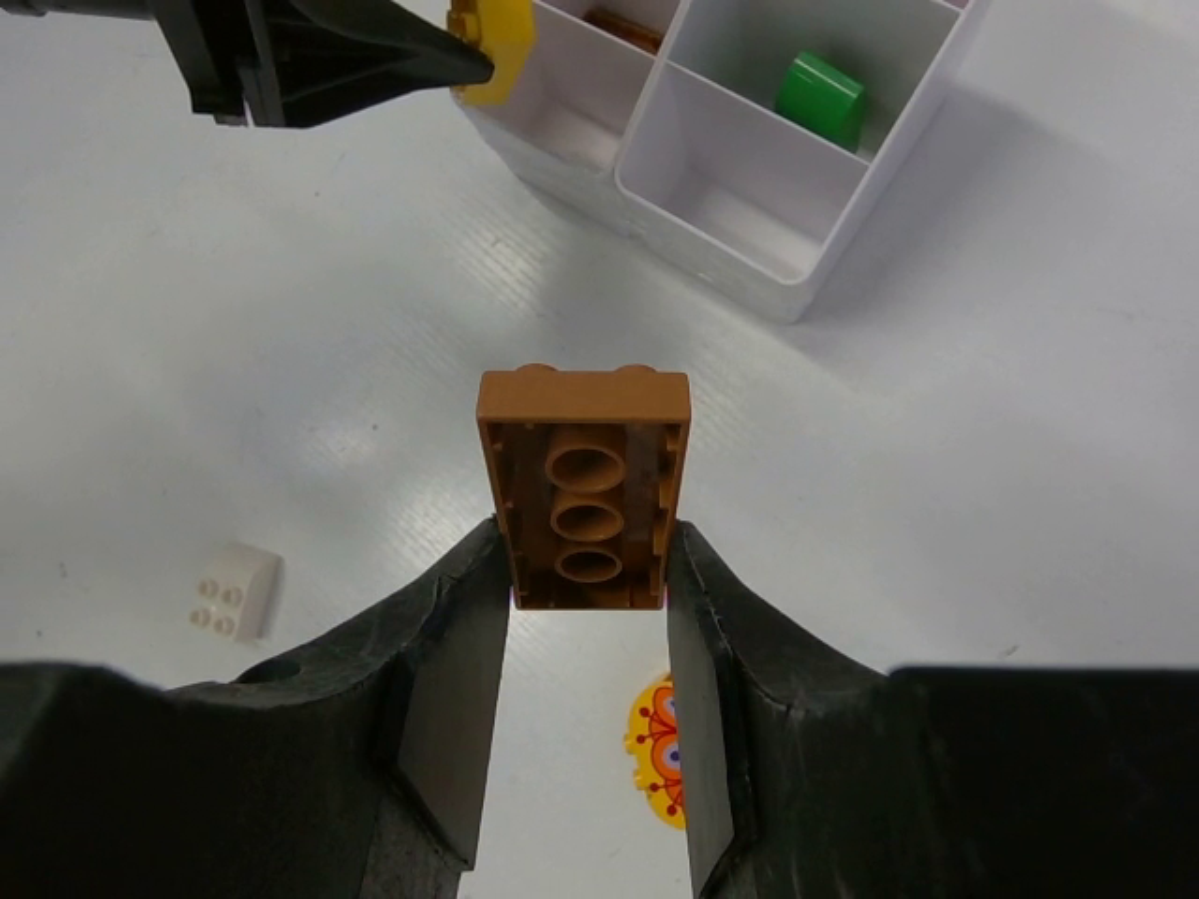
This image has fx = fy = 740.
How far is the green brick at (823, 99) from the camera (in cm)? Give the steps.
True span: about 3.6 cm
Edges: (785, 79), (862, 119)
Span in pixels = sqrt((862 - 785)^2 + (119 - 79)^2) = 87 px
Depth = focal length * true span / span in pixels = 740 * 3.6 / 87 = 30.6 cm
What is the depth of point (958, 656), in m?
0.326
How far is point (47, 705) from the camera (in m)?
0.034
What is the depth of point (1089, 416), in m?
0.326
